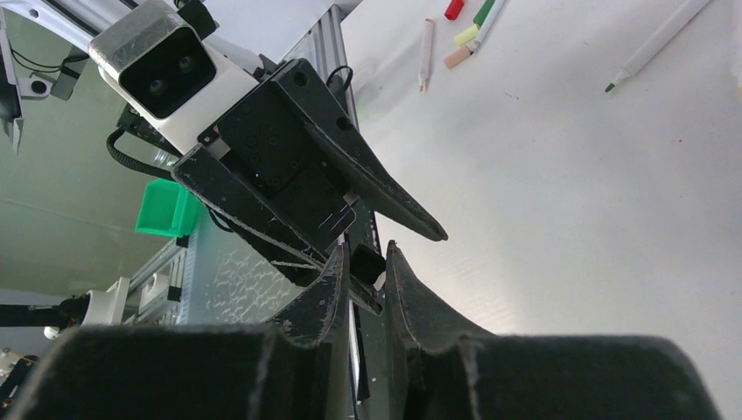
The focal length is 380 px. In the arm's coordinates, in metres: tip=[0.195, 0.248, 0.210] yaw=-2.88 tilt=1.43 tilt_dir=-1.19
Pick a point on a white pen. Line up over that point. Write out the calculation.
White pen: at (671, 31)
Going straight down, the gripper lands at: (376, 255)
Offset right in the image ≈ 0.141 m
Offset up in the image ≈ 0.202 m
Image right, in the arm's axes = (cos(yaw), sin(yaw)) = (cos(-2.88), sin(-2.88)) = (-0.966, -0.259)
Image up, in the arm's axes = (-sin(yaw), cos(yaw)) = (0.259, -0.966)
Move = offset right * image right + offset up * image up = 0.141 * (-0.966, -0.259) + 0.202 * (0.259, -0.966) = (-0.084, -0.232) m
New position = tip + move = (0.195, 0.248) + (-0.084, -0.232) = (0.111, 0.016) m
Distance to move = sqrt((-0.084)^2 + (-0.232)^2) = 0.247 m
Lined up already (within 0.02 m)? 0.247 >= 0.02, so no
